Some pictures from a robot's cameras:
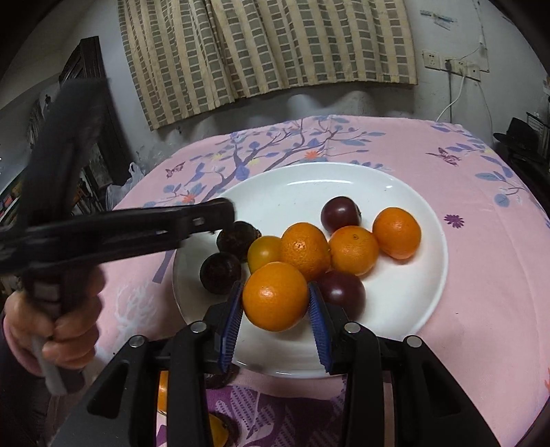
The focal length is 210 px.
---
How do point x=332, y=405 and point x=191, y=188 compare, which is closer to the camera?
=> point x=332, y=405
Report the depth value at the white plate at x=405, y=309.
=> about 125 mm
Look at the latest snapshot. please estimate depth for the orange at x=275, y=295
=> about 101 mm
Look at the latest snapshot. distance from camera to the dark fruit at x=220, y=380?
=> about 120 mm
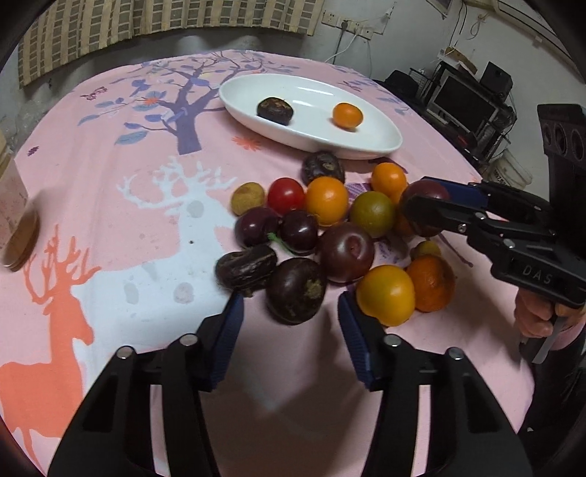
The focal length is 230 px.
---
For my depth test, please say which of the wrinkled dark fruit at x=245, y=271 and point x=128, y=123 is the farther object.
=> point x=128, y=123
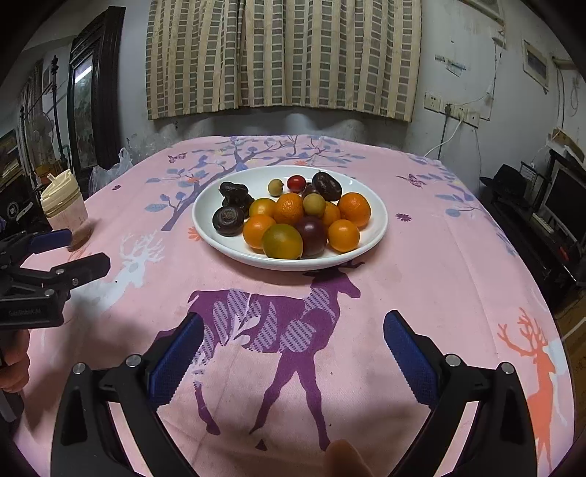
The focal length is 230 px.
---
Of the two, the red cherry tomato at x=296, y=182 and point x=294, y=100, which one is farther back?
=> point x=294, y=100
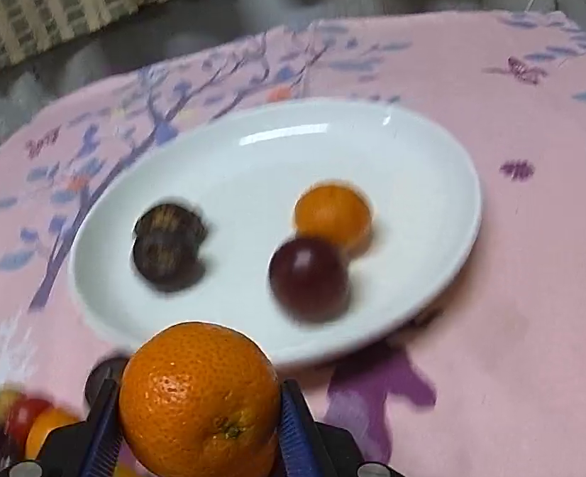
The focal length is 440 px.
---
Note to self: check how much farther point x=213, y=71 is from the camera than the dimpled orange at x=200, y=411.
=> about 460 mm
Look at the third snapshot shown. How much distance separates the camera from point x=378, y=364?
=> about 154 mm
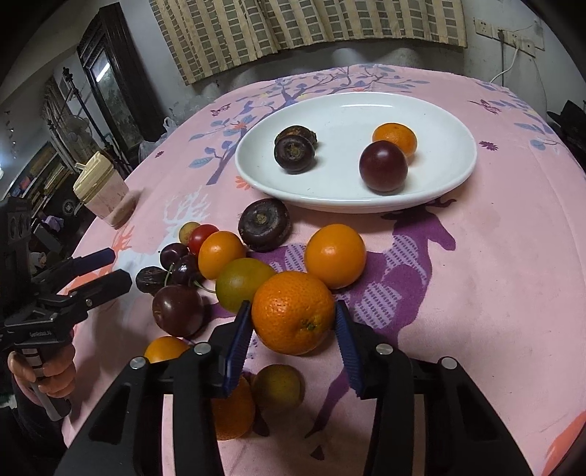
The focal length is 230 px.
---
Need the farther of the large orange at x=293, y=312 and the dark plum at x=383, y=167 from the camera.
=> the dark plum
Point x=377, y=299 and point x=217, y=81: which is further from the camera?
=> point x=217, y=81
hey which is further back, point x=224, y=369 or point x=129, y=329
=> point x=129, y=329
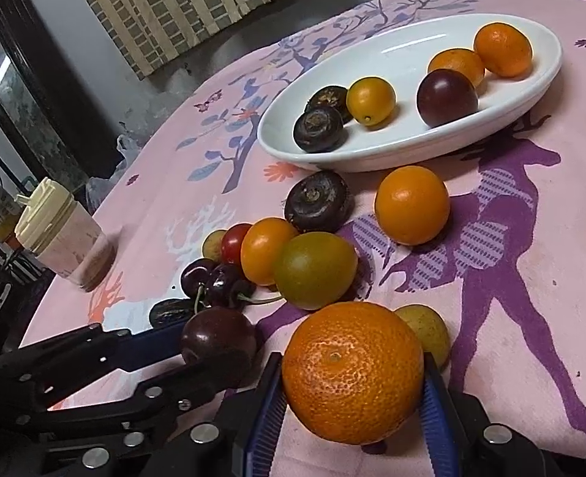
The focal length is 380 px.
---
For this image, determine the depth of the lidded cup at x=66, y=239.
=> about 351 mm
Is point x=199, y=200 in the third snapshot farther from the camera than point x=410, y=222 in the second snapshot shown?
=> yes
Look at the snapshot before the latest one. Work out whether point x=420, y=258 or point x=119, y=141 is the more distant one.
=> point x=119, y=141
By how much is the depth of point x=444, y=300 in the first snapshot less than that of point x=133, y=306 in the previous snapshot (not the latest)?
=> 55 mm
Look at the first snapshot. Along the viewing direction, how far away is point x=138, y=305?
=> about 199 mm
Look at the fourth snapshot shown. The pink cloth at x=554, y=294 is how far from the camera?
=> about 194 mm
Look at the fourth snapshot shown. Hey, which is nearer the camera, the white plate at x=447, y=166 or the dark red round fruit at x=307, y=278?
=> the dark red round fruit
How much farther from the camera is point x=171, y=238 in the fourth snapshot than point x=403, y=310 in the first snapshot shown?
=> 123 mm
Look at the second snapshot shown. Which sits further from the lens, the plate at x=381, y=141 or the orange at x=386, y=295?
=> the plate
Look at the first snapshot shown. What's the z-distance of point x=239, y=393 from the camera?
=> about 119 mm
